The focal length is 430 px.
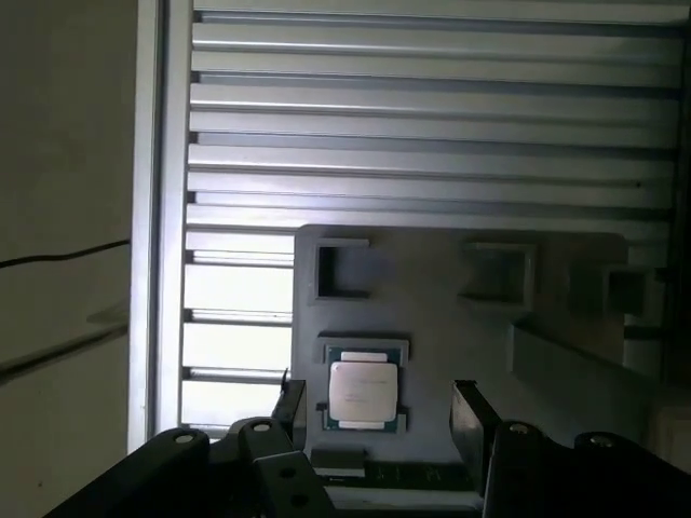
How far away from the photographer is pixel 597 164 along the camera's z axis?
280 millimetres

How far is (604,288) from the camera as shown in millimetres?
238

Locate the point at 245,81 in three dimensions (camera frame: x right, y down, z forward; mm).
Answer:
(-67, -121, 282)

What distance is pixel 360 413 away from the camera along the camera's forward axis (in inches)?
10.46

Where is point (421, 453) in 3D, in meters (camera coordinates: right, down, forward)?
(0.050, 0.126, 0.281)

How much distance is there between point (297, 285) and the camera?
10.98 inches

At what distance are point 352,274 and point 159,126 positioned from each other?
0.164 metres

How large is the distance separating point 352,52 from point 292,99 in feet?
0.166

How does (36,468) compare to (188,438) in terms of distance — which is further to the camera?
(36,468)

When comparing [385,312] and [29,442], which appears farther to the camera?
[29,442]

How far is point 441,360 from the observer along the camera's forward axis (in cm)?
27.9

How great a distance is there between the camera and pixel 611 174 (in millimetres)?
280

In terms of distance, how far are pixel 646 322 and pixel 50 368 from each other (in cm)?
133.0

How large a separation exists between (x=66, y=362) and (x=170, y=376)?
41.98 inches

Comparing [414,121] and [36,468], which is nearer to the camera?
[414,121]

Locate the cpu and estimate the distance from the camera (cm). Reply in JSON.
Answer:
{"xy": [363, 392], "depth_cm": 26.5}

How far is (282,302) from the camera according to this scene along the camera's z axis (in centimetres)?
28.6

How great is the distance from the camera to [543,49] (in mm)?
278
